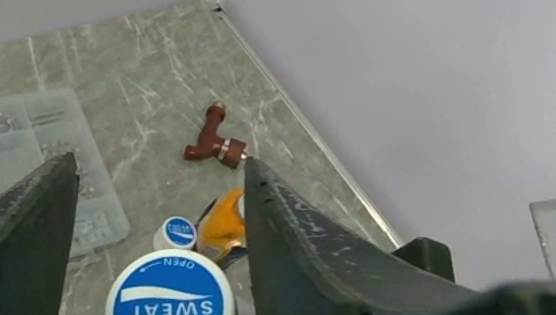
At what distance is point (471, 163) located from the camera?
827 mm

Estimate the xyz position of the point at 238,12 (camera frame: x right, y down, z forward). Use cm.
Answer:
(-6.9, -25.1, 99.5)

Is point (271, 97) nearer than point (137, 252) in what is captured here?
No

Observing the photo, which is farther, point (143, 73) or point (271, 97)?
point (271, 97)

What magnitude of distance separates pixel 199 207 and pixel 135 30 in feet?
0.98

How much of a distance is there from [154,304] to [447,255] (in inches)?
4.26

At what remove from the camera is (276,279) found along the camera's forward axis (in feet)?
0.32

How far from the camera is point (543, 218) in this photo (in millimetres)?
157

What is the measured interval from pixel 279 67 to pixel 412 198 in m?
0.29

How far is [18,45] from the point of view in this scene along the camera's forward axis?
728mm

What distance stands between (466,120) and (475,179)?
83mm

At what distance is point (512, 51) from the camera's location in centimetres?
73.9

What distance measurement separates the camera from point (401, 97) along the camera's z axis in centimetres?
85.6

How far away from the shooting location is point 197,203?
749mm

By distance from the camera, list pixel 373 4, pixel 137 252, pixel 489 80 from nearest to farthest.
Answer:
pixel 137 252, pixel 489 80, pixel 373 4

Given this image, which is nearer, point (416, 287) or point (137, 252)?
point (416, 287)

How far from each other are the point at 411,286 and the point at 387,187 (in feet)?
2.83

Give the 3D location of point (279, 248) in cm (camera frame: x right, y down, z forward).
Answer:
(0.0, 1.4, 9.5)

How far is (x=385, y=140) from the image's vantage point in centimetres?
90.0

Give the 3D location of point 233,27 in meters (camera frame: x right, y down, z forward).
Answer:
(-0.076, -0.218, 0.965)

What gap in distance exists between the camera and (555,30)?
0.70 meters

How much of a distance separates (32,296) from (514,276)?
2.738 ft

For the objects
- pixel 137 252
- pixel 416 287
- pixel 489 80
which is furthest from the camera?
pixel 489 80
